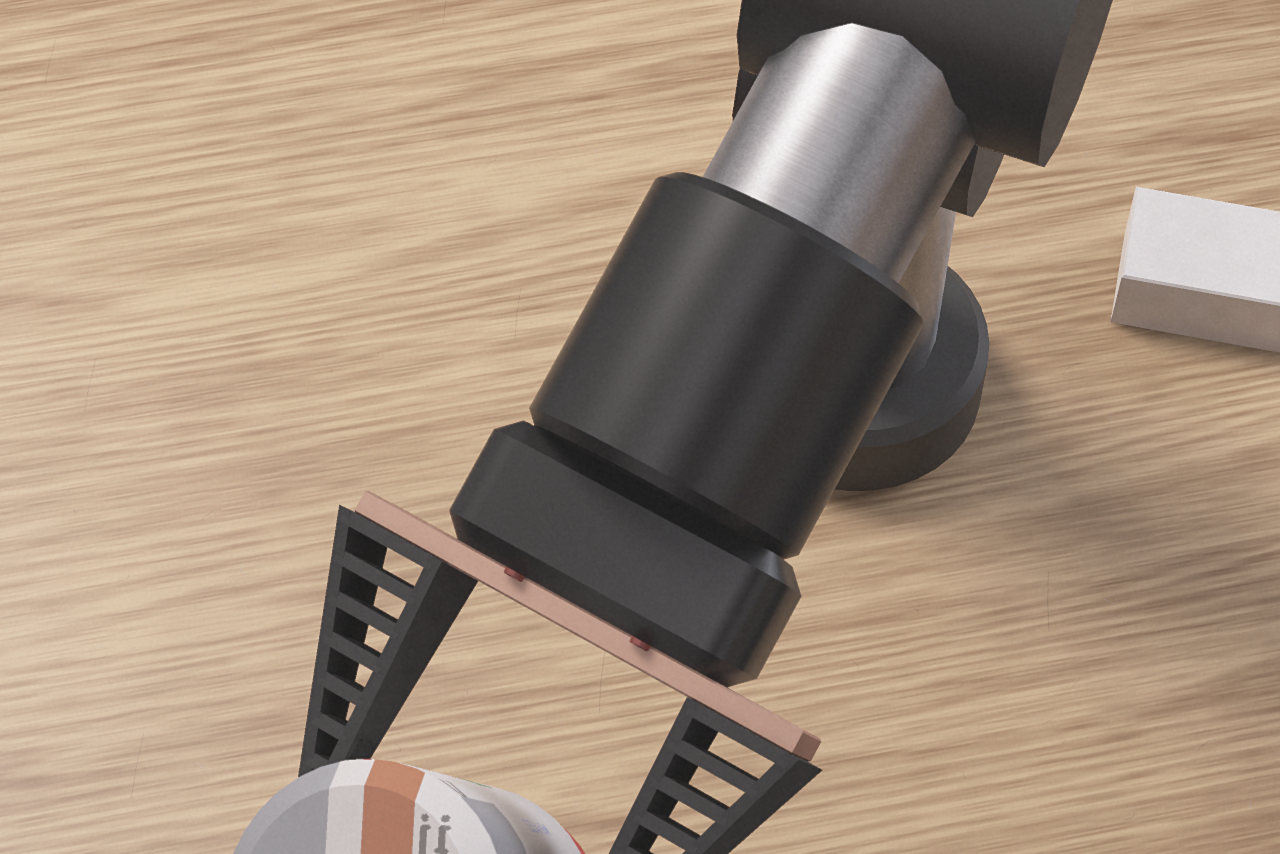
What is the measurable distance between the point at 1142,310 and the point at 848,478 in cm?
12.8

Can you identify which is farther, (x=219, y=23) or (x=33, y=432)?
(x=219, y=23)

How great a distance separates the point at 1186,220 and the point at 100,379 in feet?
1.260

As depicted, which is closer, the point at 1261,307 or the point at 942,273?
the point at 942,273

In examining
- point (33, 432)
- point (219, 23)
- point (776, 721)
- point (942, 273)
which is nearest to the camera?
point (776, 721)

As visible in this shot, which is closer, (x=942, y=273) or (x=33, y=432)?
(x=942, y=273)

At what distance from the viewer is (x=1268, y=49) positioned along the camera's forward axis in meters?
1.081

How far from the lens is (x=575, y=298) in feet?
3.326

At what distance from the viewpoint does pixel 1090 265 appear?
102.3cm

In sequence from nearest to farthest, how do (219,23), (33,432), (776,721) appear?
(776,721) < (33,432) < (219,23)

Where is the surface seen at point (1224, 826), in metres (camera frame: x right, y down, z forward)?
(0.185, 0.126, 0.900)

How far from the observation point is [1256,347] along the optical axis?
3.287 ft

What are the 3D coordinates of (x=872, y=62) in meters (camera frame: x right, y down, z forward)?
(0.052, -0.082, 0.639)

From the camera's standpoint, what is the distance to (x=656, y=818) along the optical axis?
0.632m

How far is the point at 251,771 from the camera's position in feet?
2.981

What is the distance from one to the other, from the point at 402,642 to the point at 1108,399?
405 mm

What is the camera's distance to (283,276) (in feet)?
3.341

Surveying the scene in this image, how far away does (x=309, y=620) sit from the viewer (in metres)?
0.939

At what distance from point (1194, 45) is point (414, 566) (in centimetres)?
36.8

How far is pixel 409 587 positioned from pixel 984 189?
0.281 m

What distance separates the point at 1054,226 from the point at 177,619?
1.132 feet

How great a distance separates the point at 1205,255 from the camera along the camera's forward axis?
3.252 ft

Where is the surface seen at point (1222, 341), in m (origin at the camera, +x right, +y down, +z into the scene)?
(0.205, -0.030, 1.003)
